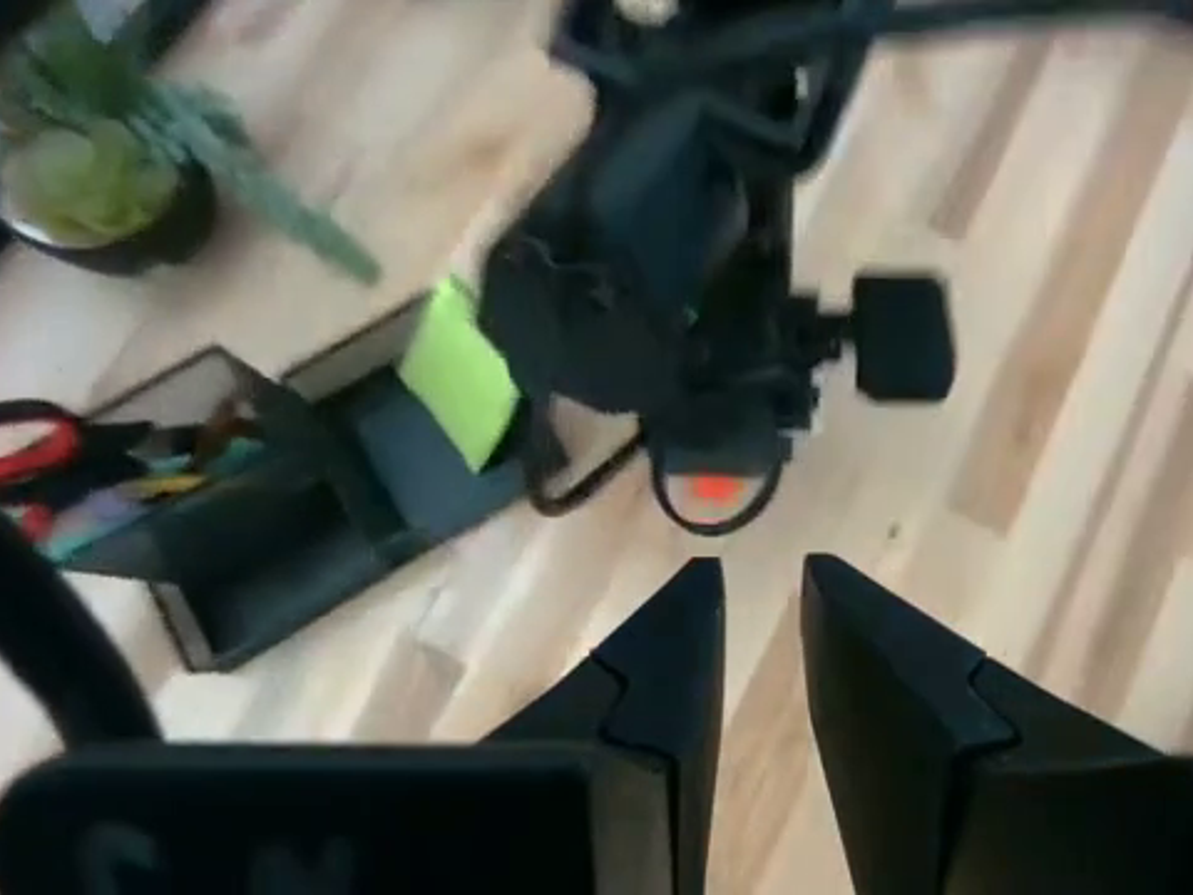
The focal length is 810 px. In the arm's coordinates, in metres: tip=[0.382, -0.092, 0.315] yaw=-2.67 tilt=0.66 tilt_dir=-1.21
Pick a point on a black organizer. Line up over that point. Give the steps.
Black organizer: at (267, 538)
Going straight down, the gripper lands at: (664, 683)
Gap right in the image ≈ -0.200 m
Gap up in the image ≈ 0.068 m
Image right, in the arm's axes = (cos(yaw), sin(yaw)) = (cos(-2.67), sin(-2.67)) = (-0.891, -0.454)
Image up, in the arm's axes = (-sin(yaw), cos(yaw)) = (0.454, -0.891)
Move = gap right * image right + gap up * image up = -0.200 * (-0.891, -0.454) + 0.068 * (0.454, -0.891) = (0.209, 0.030) m
Target = tip + move = (0.382, -0.092) + (0.209, 0.030) = (0.591, -0.062) m
Distance to move = sqrt(0.209^2 + 0.030^2) = 0.211 m
Lined up to begin with (within 0.02 m)? 0.211 >= 0.02, so no
